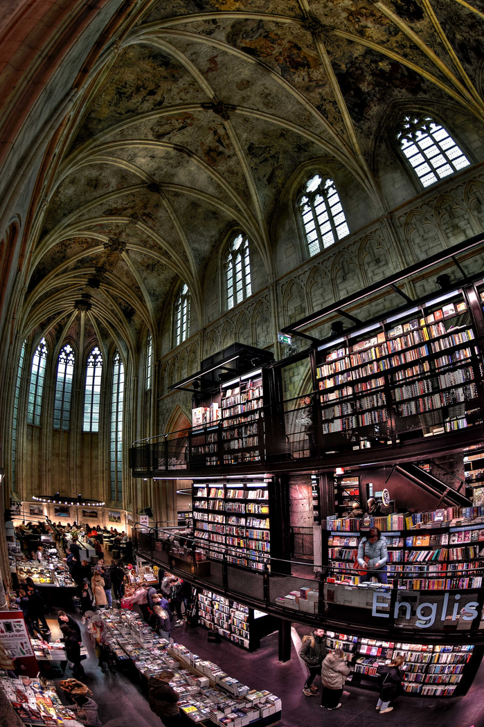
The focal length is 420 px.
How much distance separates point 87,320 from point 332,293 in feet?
63.6

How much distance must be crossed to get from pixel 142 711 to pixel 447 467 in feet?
20.2

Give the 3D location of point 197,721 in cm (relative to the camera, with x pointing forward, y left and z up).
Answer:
(515, 55, -446)

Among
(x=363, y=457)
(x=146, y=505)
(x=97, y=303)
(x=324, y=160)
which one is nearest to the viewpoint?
(x=363, y=457)

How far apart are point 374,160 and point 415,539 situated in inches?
387

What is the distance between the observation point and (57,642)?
796 centimetres

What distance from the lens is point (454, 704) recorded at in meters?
5.15

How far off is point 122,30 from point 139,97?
3.60 meters

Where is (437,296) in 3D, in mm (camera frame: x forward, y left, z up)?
(7330, -3462, 1180)

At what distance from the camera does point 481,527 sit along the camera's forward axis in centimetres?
568

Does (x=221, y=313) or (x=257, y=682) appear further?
(x=221, y=313)

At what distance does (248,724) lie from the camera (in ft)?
17.1

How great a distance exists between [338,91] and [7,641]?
13348 mm

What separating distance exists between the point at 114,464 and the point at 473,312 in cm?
2247

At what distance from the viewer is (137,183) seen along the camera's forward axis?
15.6 m

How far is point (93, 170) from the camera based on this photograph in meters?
14.5

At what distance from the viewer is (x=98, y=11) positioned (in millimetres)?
5181

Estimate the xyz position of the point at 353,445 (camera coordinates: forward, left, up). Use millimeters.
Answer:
(7217, -1941, -1429)

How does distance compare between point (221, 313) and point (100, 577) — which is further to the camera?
point (221, 313)

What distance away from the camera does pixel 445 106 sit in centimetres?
1001

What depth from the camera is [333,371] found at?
850cm

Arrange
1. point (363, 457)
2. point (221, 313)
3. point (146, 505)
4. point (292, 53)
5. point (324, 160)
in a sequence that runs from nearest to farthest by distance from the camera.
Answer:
point (363, 457), point (292, 53), point (324, 160), point (221, 313), point (146, 505)

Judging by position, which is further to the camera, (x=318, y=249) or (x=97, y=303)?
(x=97, y=303)
